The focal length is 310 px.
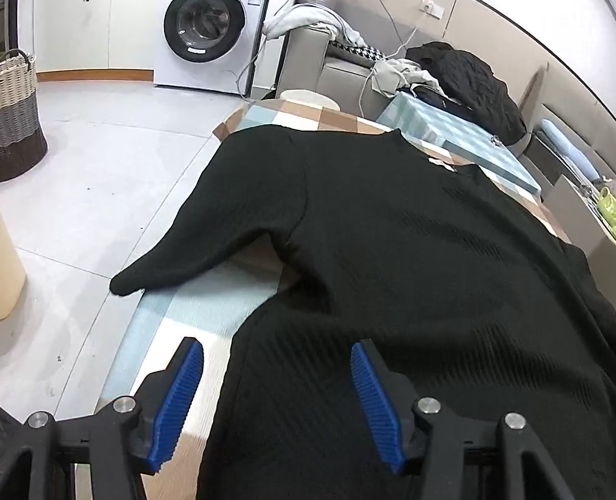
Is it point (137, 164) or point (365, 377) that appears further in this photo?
point (137, 164)

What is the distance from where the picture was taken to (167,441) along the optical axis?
2.59 inches

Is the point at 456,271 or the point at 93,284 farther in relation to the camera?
the point at 93,284

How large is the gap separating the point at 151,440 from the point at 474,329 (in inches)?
9.98

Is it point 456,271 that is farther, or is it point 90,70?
point 90,70

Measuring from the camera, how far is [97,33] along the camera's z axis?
1.54 meters

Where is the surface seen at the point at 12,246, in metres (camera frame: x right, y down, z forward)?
(-0.777, -0.023, 0.545)

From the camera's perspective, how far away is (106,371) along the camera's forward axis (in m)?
0.58

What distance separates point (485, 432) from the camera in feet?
0.21

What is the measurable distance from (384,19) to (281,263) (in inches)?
97.68

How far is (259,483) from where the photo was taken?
0.12m

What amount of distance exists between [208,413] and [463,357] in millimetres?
194

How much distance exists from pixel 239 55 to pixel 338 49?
2.017ft

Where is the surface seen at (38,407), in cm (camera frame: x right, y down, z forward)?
(-61.1, 36.0, 43.9)

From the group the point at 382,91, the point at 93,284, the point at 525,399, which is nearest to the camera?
the point at 525,399

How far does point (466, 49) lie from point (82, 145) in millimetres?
2954

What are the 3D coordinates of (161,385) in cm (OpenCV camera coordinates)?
(-4.3, 4.1, 7.9)

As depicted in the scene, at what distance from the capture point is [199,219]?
9.88 inches

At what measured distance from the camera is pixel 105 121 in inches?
52.96

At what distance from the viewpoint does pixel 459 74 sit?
1.51 meters

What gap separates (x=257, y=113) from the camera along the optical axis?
47.7cm

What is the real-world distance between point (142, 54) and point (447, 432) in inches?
99.10

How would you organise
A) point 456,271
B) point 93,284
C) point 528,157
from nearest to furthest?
point 456,271 → point 93,284 → point 528,157
